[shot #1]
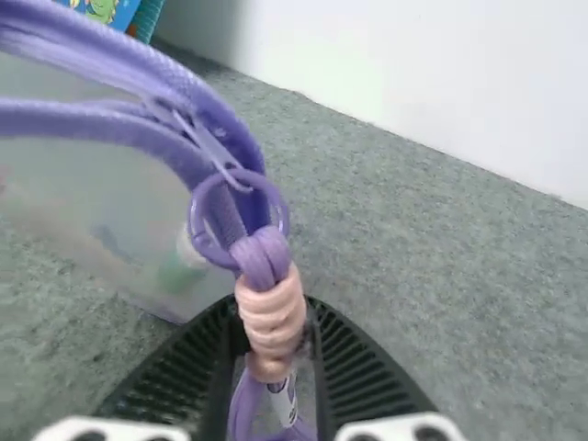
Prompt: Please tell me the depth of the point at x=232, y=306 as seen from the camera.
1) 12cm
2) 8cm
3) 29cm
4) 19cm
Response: 1

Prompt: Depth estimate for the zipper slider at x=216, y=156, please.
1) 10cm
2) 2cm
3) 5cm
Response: 1

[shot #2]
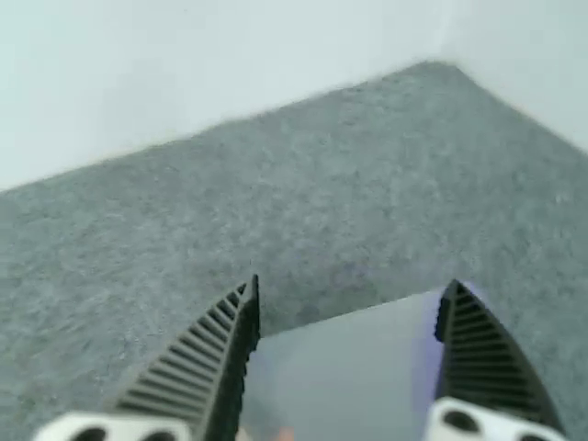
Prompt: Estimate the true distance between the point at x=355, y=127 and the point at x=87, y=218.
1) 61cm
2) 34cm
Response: 2

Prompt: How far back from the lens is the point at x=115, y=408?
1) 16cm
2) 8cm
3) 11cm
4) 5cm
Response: 2

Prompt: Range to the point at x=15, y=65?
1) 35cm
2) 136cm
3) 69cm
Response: 1

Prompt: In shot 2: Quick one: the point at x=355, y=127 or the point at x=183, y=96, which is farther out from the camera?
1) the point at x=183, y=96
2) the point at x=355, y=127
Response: 2

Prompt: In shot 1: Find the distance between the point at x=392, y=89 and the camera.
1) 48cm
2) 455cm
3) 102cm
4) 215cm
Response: 1

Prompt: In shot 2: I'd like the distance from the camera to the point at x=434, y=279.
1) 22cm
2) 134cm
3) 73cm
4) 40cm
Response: 4

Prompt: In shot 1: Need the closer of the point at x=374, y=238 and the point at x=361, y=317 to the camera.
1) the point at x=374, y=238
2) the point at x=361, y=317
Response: 2

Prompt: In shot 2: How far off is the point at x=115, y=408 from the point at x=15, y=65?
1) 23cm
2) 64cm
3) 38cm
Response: 3

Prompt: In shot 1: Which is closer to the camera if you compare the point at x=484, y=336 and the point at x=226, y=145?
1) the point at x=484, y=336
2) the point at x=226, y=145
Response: 2

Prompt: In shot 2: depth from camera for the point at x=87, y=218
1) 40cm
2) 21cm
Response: 1

